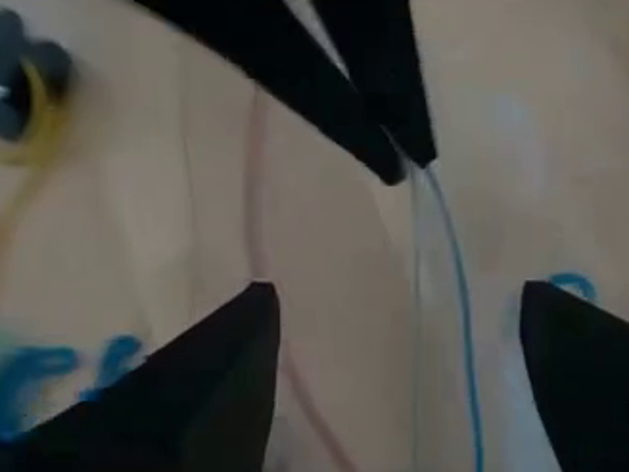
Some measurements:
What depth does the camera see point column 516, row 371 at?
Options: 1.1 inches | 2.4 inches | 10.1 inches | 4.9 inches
10.1 inches
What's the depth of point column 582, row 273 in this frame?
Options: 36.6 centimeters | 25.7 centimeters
25.7 centimeters
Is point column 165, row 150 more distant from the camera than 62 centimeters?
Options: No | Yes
No
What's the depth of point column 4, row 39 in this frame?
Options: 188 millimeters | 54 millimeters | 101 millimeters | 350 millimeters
350 millimeters
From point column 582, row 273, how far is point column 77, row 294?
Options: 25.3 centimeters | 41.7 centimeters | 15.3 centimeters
25.3 centimeters
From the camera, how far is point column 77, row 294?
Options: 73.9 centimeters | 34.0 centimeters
34.0 centimeters
